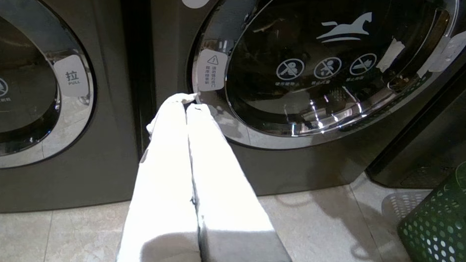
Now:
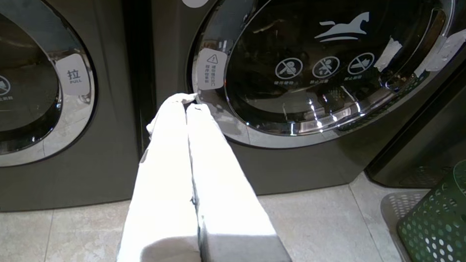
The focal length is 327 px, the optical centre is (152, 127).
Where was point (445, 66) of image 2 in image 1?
[448, 67]
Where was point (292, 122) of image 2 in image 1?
[293, 123]
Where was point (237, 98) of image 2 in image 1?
[238, 99]
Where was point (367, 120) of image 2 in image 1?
[369, 121]
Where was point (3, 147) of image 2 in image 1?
[1, 148]
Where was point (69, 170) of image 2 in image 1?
[68, 171]
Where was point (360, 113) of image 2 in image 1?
[362, 114]
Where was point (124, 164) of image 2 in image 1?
[123, 166]
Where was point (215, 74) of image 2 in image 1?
[215, 75]
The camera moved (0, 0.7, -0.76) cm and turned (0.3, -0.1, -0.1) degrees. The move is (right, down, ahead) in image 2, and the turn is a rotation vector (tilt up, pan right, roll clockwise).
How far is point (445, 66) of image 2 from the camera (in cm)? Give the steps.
Same point in image 1: (448, 67)
Lens distortion: too large to triangulate
Estimated depth ≈ 67.2 cm
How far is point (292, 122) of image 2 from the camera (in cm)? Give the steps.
Same point in image 1: (293, 123)
Lens distortion: small
Corrected for the turn = (293, 123) rotated by (-0.3, 0.1, 0.1) degrees = (294, 125)
Parallax in y = 125 - 122 = 3 px, too small to triangulate
Estimated depth ≈ 77.5 cm
